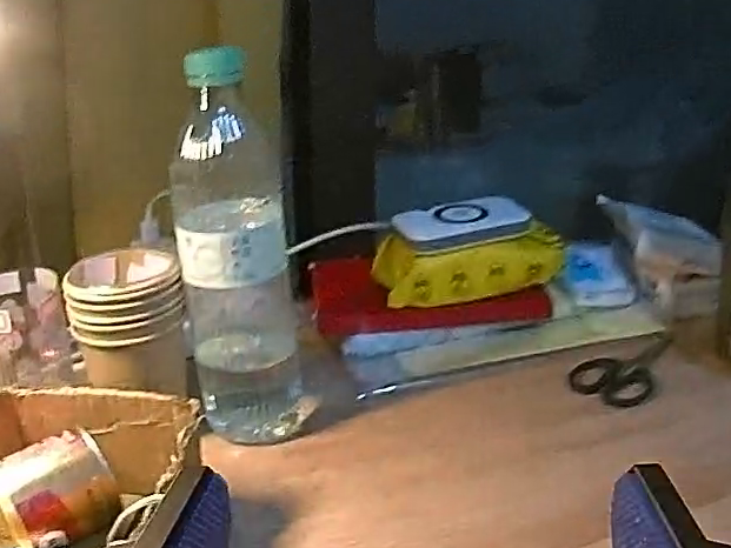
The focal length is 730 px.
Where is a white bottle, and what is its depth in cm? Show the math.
Location: (225, 174)
Edge pixels: (178, 252), (285, 239)
Apparent size = √((285 − 178)² + (252 − 239)²) = 108 px
Real size ≈ 6.0 cm
Distance from the camera = focal length × real size ÷ apparent size = 730 × 6.0 ÷ 108 = 40.6 cm
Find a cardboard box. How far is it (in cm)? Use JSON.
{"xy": [146, 435], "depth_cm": 36.3}
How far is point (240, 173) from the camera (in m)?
0.378
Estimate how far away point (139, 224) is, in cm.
54.7
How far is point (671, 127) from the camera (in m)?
0.839
